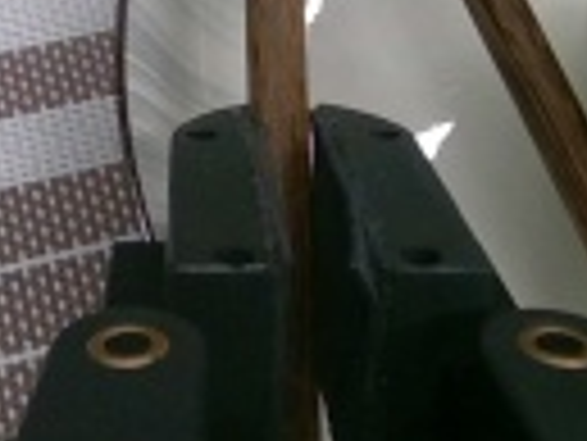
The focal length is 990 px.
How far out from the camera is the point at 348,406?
0.085 metres

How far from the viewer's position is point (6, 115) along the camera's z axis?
0.146 metres

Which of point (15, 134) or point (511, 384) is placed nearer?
point (511, 384)

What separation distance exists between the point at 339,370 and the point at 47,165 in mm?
73

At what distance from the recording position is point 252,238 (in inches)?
3.19

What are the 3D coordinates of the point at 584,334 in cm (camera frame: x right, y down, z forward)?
(2.1, 0.8, 7.6)

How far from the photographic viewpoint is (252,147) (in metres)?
0.095

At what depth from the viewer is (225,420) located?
0.079 m

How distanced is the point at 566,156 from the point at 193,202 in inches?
2.00

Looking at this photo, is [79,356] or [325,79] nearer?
[79,356]

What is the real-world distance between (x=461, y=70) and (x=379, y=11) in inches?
0.61

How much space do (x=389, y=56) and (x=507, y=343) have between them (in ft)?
0.277

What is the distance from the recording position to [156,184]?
0.096 metres

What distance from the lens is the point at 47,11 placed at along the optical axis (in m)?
0.154

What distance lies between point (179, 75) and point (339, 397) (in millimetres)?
49

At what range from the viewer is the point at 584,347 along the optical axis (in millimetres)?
75

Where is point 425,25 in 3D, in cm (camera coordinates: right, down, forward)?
(2.0, -3.1, 15.5)

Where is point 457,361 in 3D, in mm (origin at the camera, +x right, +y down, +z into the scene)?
(12, 11, 79)

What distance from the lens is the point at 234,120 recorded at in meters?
0.099

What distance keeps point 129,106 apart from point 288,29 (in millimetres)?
21

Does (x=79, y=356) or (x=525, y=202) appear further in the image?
(x=525, y=202)
